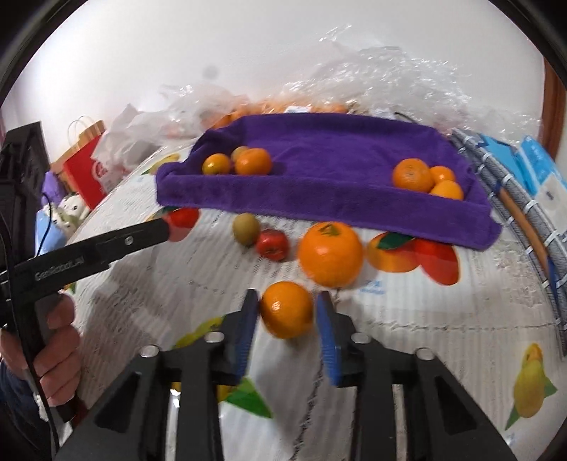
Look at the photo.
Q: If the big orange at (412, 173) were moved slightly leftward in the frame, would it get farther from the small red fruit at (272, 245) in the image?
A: no
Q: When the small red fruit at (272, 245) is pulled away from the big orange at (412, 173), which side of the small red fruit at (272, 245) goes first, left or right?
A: left
